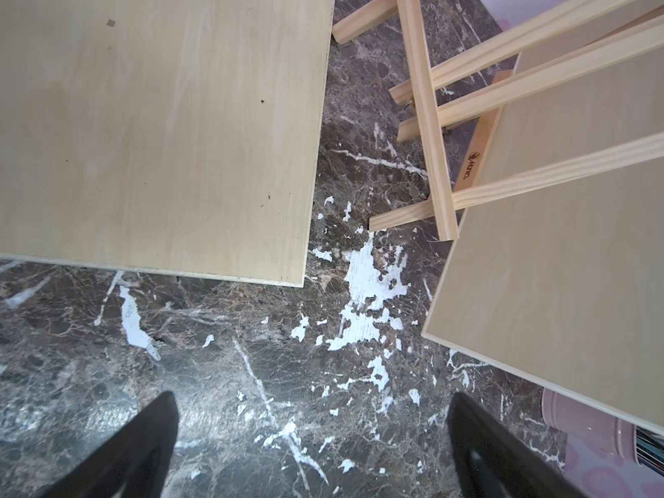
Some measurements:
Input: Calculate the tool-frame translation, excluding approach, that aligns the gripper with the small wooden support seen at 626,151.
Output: It's 20.3 centimetres right and 5.9 centimetres up in the gripper's frame.
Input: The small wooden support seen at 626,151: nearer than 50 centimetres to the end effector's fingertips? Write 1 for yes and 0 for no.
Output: 1
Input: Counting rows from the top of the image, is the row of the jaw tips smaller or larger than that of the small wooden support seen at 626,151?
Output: The row number is larger for the jaw tips.
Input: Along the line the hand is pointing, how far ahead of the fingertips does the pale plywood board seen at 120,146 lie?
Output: 12.8 centimetres from the fingertips.
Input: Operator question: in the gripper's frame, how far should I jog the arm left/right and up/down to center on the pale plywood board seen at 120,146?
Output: The alignment correction needed for the pale plywood board seen at 120,146 in the gripper's frame is 12.5 centimetres left and 6.2 centimetres up.
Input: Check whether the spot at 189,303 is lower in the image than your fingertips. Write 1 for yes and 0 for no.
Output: 0.
